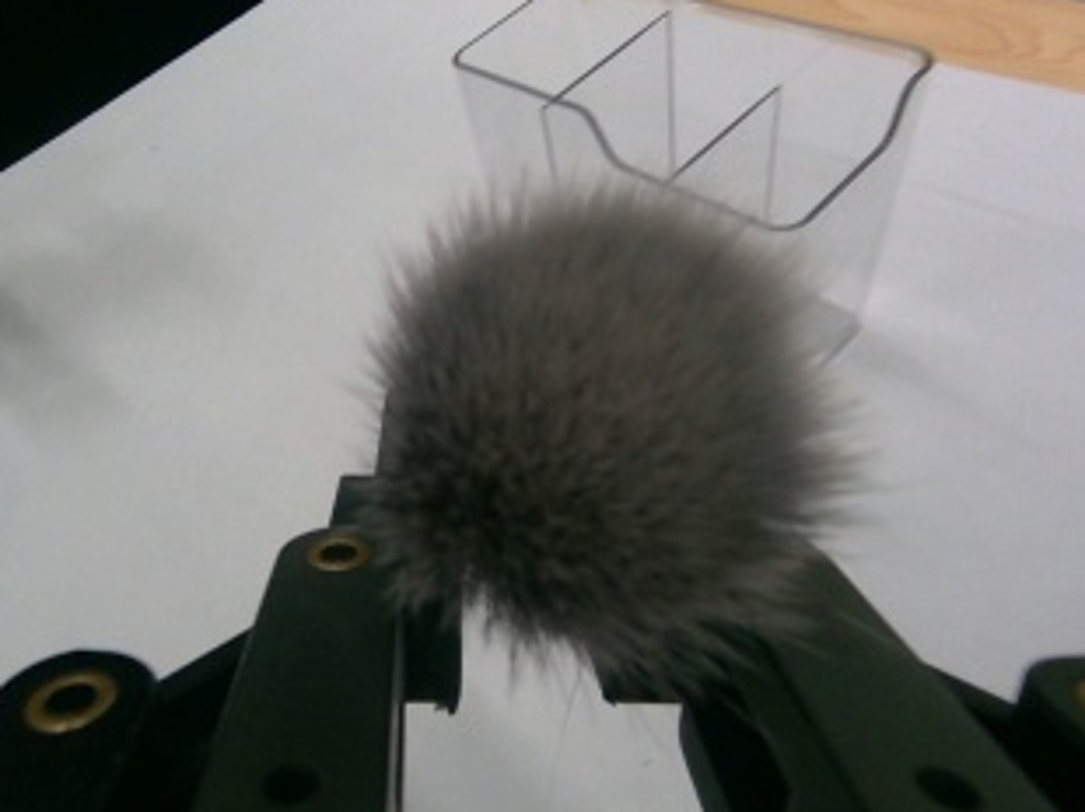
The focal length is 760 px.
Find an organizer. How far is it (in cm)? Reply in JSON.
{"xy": [733, 106], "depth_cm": 25.2}
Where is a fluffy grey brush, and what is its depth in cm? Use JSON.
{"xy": [610, 481], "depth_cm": 6.4}
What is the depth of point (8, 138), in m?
0.855
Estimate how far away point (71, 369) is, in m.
0.370
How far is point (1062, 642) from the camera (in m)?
0.196
